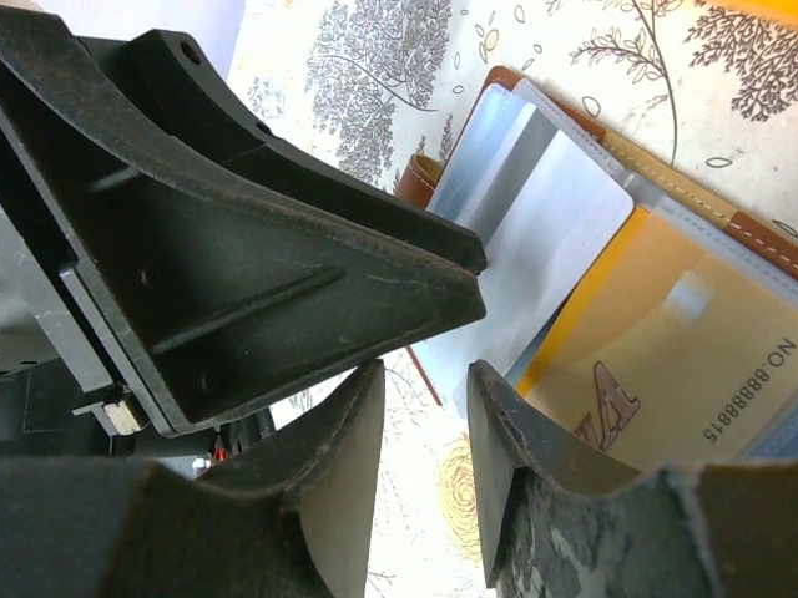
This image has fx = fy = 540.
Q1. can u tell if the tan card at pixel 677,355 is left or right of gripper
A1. right

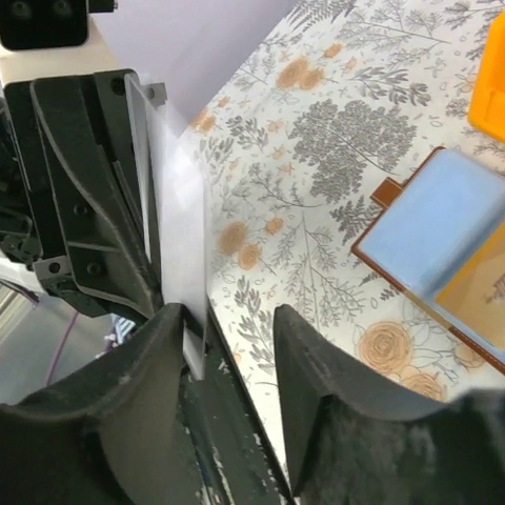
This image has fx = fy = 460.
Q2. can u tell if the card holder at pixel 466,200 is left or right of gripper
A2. right

